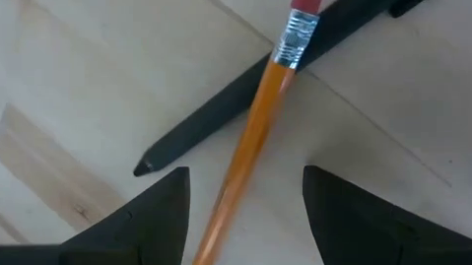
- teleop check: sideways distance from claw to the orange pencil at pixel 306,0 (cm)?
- Right by 1.2 cm
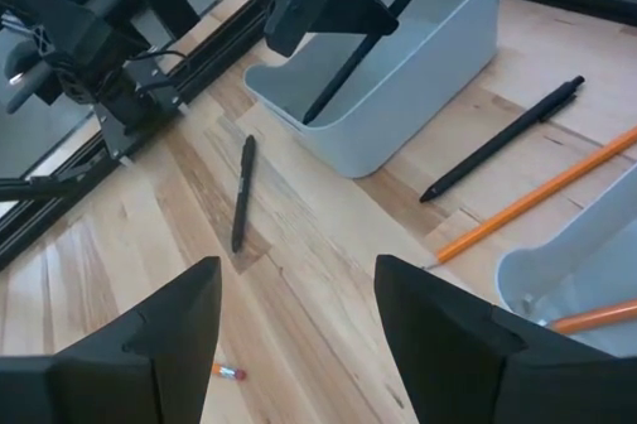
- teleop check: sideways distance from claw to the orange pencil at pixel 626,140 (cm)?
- Right by 22.5 cm
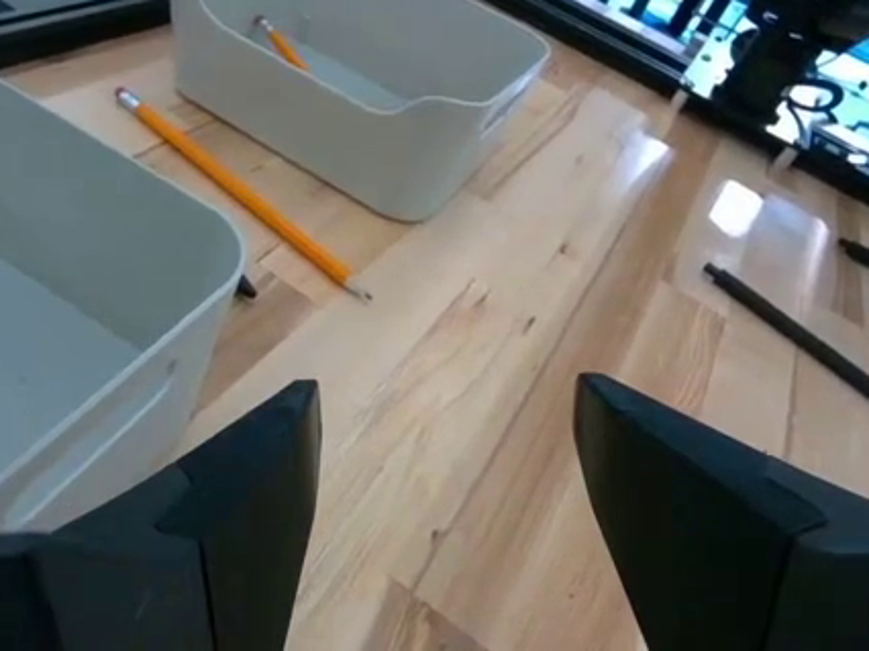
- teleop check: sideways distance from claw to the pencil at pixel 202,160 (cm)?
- Left by 10.5 cm
